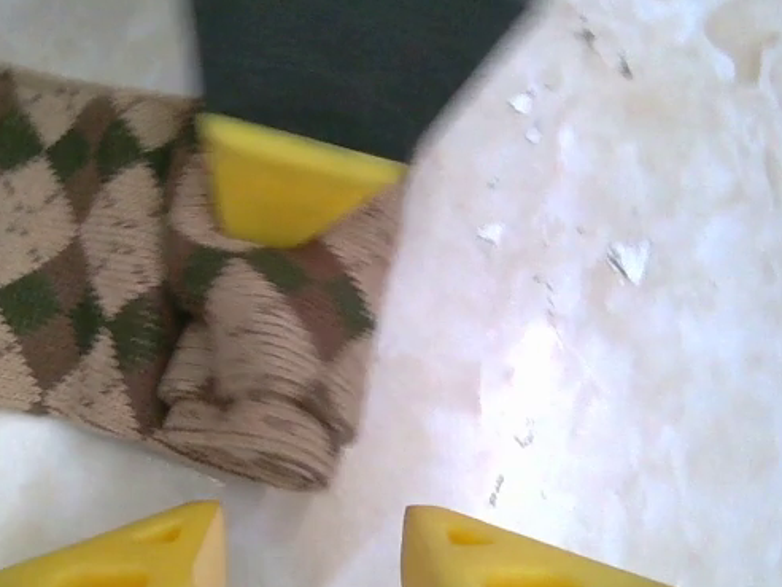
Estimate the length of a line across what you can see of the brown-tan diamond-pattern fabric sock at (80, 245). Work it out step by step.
Actual span ≈ 7.5 cm
Edge pixels: (42, 413), (117, 89)
Span in pixels = sqrt((117 - 42)^2 + (413 - 89)^2) = 333 px
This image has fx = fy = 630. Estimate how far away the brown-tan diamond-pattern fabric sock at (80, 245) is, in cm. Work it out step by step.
Depth = focal length * actual span / span in pixels = 630 * 7.5 / 333 = 14.2 cm
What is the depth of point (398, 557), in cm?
14.1
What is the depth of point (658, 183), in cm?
19.2
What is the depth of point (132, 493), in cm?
13.6
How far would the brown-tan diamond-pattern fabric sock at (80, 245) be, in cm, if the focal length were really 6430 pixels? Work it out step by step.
Depth = focal length * actual span / span in pixels = 6430 * 7.5 / 333 = 144.8 cm
